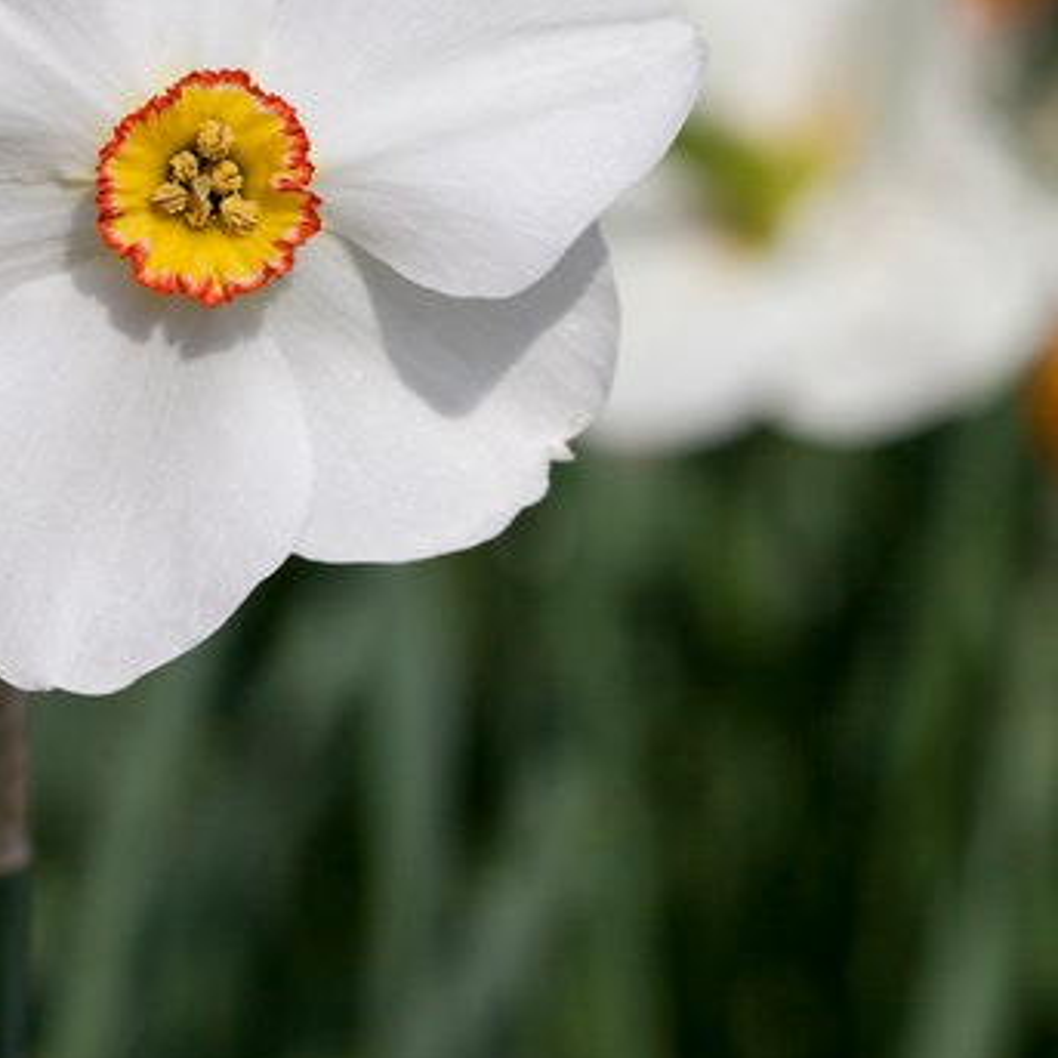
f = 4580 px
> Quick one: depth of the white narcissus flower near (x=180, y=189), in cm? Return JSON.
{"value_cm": 30.0}
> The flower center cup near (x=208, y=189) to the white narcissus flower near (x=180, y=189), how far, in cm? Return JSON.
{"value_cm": 0.2}
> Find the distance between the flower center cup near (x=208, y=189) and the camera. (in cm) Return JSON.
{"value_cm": 29.9}
